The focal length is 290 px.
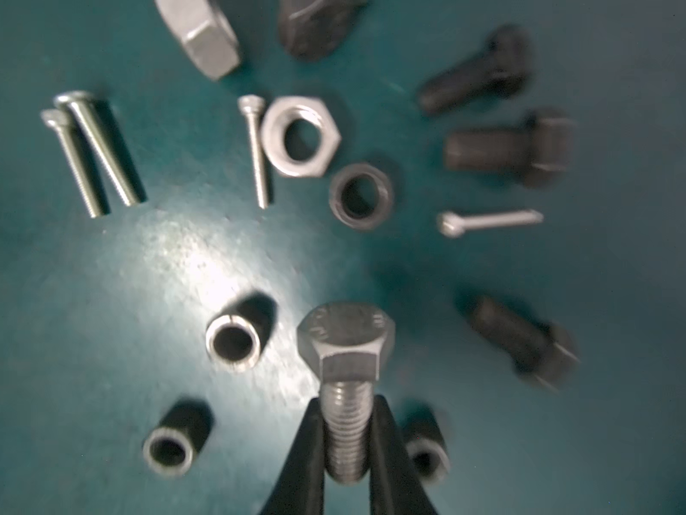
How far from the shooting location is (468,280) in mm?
117

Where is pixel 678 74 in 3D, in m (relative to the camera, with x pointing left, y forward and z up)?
(-0.119, 0.100, 0.061)

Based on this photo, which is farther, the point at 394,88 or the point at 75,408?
the point at 75,408

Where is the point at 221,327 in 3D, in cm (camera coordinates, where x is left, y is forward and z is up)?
(4.7, 11.3, -2.5)

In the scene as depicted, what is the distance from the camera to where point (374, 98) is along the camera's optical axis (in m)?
0.10

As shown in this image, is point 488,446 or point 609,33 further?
point 488,446

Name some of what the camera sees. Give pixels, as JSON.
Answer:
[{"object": "silver hex bolt", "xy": [347, 347]}]

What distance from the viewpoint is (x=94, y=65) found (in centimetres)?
10.4

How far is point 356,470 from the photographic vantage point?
6.8 cm

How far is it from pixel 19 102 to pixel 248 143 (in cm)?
8.7

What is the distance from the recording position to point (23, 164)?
11.1 centimetres

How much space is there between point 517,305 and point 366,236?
67mm

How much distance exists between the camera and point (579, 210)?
0.361ft

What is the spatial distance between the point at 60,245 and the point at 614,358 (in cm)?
23.2

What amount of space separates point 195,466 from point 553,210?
185mm

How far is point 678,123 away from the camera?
0.10 m

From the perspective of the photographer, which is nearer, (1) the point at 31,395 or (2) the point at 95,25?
(2) the point at 95,25

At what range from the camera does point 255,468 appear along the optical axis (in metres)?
0.14
